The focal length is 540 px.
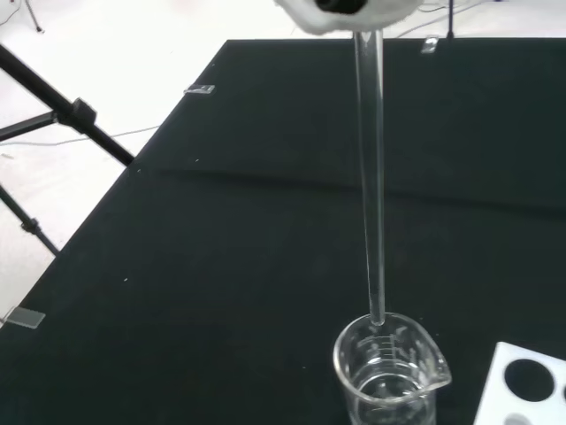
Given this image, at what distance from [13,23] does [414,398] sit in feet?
11.65

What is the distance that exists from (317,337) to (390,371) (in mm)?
86

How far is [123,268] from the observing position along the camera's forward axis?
1.981 feet

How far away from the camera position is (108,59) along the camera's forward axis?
104.49 inches

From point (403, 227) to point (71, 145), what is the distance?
5.806ft

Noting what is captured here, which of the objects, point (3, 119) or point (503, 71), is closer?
point (503, 71)

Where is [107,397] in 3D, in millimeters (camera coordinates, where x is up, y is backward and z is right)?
(-168, -494, -161)

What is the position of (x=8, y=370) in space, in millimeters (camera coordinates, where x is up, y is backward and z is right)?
(-155, -537, -273)

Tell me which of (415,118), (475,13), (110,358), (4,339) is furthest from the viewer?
(475,13)

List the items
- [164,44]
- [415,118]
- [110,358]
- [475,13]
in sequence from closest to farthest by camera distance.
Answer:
[110,358]
[415,118]
[475,13]
[164,44]

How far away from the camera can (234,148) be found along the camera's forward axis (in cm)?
72.0

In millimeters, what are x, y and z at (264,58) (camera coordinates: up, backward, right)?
(249, -873, -33)

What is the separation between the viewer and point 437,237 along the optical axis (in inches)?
21.64

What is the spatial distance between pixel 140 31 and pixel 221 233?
2501 millimetres

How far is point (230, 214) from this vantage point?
631mm

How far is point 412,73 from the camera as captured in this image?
76.2 centimetres

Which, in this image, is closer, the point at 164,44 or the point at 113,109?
the point at 113,109

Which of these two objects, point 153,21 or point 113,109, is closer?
point 113,109

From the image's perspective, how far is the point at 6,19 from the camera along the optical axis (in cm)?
325.3

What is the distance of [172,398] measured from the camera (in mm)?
480

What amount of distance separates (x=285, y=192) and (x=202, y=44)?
2.13 metres

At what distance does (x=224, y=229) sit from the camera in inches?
24.26

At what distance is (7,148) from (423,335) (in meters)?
2.13
